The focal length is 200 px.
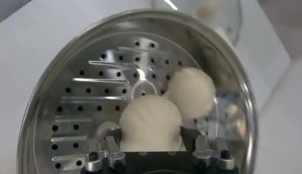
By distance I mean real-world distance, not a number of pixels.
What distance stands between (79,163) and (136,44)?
18.1 cm

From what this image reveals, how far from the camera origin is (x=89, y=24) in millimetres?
409

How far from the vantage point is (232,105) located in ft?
1.034

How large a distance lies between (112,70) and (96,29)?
8.6 cm

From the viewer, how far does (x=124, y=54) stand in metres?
0.282

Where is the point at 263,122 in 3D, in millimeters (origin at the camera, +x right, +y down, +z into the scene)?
(327, 102, 594)

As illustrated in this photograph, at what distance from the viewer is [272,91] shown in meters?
0.645

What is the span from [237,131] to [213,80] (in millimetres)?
86

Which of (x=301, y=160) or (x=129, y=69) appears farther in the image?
(x=301, y=160)

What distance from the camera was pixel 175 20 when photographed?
237 mm

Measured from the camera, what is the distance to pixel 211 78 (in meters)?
0.331

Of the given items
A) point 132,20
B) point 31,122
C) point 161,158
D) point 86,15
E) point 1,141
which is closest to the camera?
point 161,158

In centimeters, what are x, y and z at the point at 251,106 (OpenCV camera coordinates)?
(14.4, 2.8, 29.1)

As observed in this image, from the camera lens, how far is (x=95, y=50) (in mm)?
263

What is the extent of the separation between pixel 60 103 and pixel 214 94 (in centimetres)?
21.7

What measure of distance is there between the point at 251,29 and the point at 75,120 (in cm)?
57.6

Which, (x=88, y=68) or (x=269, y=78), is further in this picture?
(x=269, y=78)

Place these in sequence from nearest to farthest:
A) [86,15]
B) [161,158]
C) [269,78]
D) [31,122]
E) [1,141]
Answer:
[161,158] < [31,122] < [1,141] < [86,15] < [269,78]

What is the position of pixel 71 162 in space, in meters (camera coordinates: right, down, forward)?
(-0.100, 0.095, 0.246)

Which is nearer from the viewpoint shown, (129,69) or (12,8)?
(129,69)

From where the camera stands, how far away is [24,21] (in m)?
0.356

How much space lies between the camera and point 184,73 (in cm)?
30.0

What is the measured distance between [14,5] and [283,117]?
1031 mm
